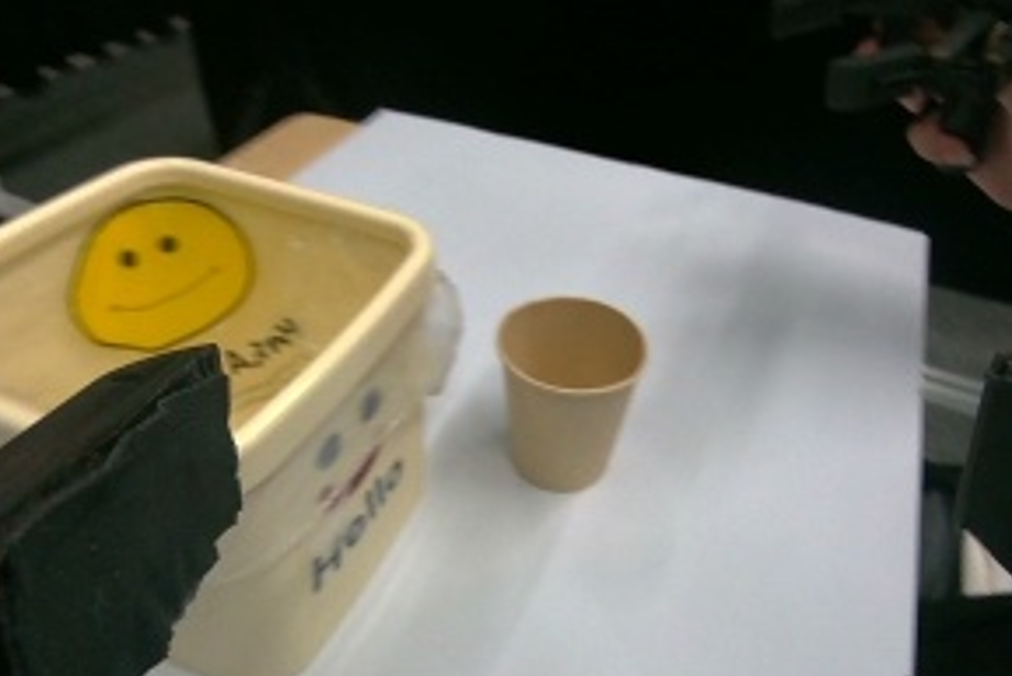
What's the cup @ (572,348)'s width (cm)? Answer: 5.7 centimeters
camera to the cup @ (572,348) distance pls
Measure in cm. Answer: 41.5 centimeters
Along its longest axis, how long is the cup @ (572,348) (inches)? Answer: 3.9 inches
